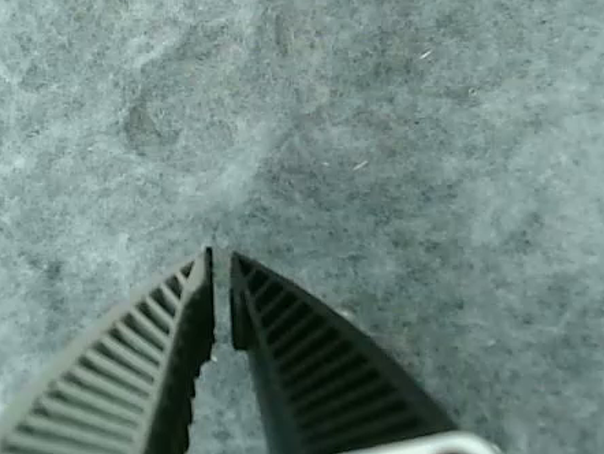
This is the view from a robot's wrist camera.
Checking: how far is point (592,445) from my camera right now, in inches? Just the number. 5.3
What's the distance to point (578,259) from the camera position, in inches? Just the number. 5.5
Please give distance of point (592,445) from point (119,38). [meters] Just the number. 0.144
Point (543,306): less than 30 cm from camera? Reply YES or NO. YES
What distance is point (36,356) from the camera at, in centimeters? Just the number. 14.4
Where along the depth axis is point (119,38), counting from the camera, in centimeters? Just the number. 15.5
